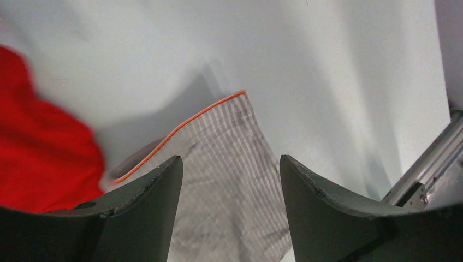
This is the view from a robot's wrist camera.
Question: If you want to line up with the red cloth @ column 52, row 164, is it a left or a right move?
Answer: Left.

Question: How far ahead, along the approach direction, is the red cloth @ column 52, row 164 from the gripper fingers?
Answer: Roughly 1.4 centimeters.

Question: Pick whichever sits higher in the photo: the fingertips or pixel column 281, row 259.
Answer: The fingertips.

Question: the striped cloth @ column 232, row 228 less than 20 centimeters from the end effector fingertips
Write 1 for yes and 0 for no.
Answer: 1

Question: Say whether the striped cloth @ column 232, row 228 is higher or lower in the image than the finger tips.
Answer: Lower.

